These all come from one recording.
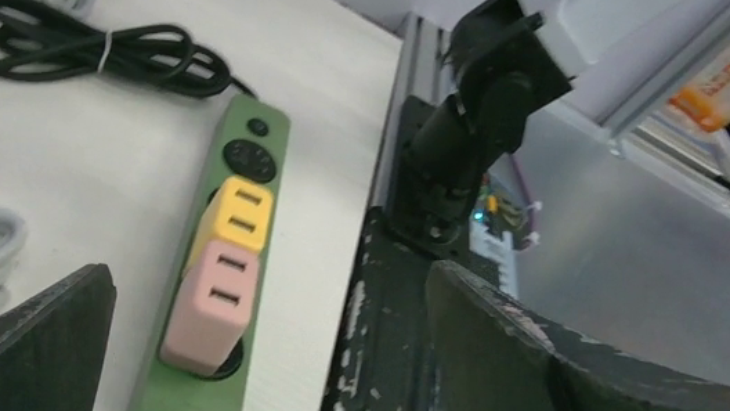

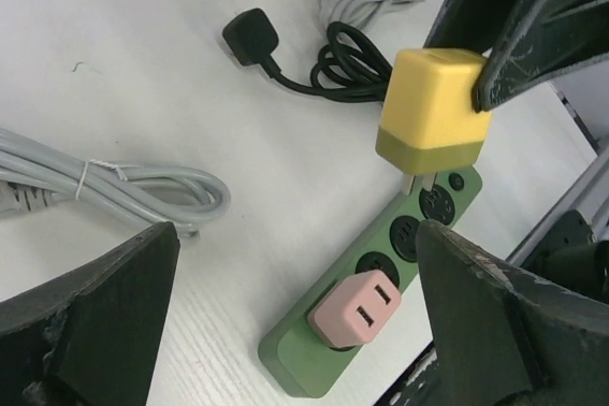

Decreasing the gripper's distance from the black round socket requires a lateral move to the right.
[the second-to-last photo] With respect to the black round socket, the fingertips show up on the right side of the frame.
